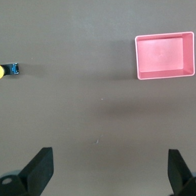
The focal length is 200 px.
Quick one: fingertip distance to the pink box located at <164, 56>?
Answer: about 0.428 m
